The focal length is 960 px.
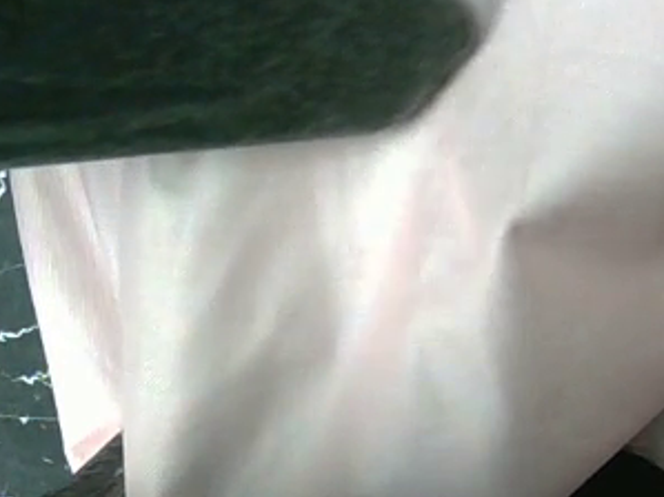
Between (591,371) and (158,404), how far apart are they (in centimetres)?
3.7

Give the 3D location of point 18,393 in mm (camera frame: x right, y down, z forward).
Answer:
(-85, 40, 256)

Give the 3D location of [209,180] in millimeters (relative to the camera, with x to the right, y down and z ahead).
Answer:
(-10, -6, 81)

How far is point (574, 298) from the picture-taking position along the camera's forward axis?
0.257ft

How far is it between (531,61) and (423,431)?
0.031 meters

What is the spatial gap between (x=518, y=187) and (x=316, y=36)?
0.064 ft

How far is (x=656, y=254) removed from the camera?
0.080m

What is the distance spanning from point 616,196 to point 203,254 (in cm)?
3.4

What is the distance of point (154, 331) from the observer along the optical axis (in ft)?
0.273

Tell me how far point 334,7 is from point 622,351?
0.037 m

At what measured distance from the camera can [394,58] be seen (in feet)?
0.255

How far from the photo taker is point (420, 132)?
80 mm

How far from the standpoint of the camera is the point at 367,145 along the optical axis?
0.081m

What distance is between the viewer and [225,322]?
0.080m

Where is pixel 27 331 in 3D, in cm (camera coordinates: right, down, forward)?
(-7.8, 2.2, 24.4)

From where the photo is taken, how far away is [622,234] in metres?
0.078

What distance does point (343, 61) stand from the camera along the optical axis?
76 millimetres

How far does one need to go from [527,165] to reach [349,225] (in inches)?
0.59
